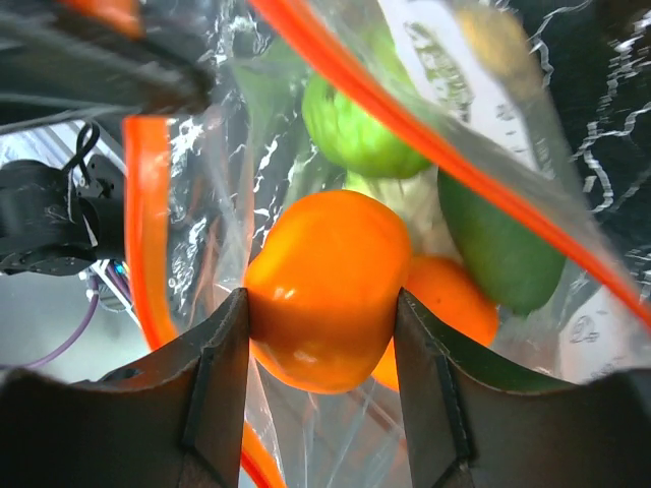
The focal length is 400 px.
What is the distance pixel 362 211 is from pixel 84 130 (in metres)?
0.44

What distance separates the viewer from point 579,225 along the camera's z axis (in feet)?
0.88

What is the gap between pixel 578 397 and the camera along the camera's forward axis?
4.3 centimetres

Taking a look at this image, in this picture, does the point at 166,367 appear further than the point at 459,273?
No

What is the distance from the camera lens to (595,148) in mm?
264

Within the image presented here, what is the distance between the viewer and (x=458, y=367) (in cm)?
7.8

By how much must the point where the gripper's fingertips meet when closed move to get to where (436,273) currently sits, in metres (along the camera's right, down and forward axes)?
(0.061, -0.005, 0.073)

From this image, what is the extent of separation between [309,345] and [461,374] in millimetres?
64

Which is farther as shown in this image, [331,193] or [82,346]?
[82,346]

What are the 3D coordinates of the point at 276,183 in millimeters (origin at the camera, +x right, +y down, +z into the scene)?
(-48, -59, 361)

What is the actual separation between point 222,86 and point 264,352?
31.6 cm

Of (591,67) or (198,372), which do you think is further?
(591,67)

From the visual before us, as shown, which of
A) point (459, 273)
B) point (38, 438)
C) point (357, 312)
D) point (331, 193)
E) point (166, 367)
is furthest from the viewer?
point (459, 273)

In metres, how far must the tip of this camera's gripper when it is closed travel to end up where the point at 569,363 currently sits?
0.22

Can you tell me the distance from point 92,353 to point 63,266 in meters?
0.18

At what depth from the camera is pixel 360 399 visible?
1.106 feet

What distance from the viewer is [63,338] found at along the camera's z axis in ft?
1.63

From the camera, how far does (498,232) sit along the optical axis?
0.670 ft

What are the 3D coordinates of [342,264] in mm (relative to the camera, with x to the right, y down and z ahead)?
(4, 5, 131)

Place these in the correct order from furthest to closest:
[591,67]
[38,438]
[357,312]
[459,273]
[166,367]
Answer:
[591,67] → [459,273] → [357,312] → [166,367] → [38,438]

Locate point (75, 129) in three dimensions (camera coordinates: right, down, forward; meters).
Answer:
(-0.302, -0.141, 0.469)

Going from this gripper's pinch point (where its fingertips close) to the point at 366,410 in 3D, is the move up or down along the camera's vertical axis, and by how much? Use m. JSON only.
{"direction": "down", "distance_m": 0.117}

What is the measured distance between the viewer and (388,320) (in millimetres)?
137

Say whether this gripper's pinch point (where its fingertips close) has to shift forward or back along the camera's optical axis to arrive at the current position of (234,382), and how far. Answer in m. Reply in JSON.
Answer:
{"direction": "back", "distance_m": 0.040}

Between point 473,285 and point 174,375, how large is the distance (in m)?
0.19

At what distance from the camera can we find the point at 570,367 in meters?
0.27

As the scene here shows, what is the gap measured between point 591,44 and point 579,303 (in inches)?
6.85
